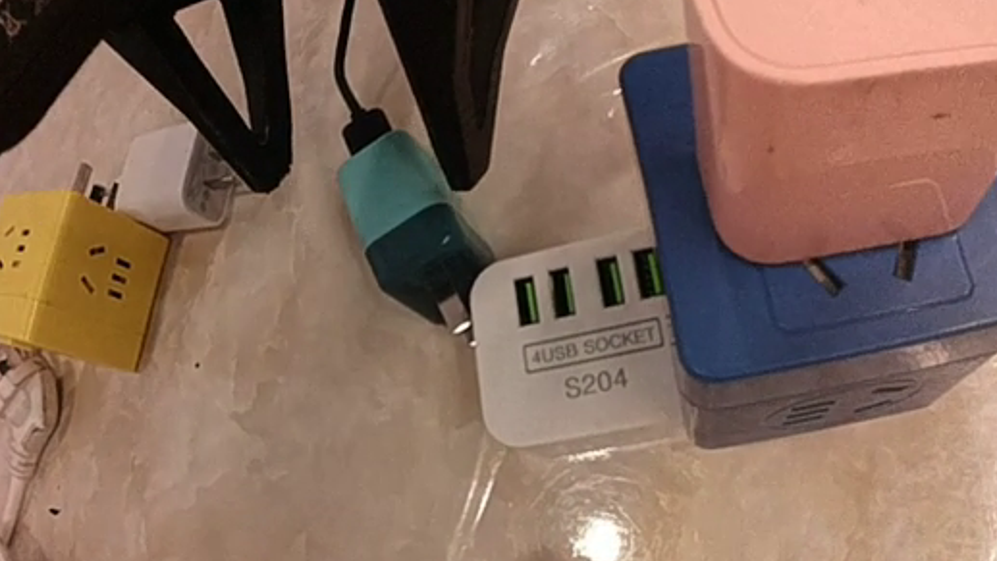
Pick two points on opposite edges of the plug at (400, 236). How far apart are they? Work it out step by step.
Real size ~ 2.8 cm
Edges: (366, 258), (455, 203)
Size in the image = sqrt((455 - 366)**2 + (258 - 203)**2) = 105 px
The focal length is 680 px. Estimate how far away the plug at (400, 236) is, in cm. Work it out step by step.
Depth = focal length * real size / size in the image = 680 * 2.8 / 105 = 18.1 cm
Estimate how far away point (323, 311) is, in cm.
23.1
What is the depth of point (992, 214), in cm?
7.8
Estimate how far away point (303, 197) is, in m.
0.249
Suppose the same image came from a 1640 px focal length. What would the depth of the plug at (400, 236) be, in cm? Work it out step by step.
Depth = focal length * real size / size in the image = 1640 * 2.8 / 105 = 43.7 cm
